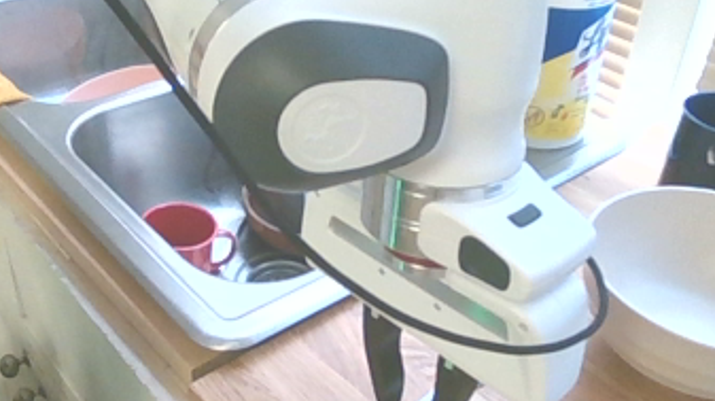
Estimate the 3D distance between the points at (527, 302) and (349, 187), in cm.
13.9
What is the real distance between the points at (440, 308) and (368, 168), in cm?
13.6
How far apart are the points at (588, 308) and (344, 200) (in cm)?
15.7
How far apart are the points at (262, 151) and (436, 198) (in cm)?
10.7
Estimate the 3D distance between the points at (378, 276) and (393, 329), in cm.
5.3
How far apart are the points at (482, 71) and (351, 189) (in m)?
0.144
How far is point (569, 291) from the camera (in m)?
0.434
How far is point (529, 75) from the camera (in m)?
0.406
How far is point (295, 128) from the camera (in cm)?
36.7
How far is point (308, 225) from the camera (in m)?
0.563
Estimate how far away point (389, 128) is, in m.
0.376
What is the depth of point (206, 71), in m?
0.383
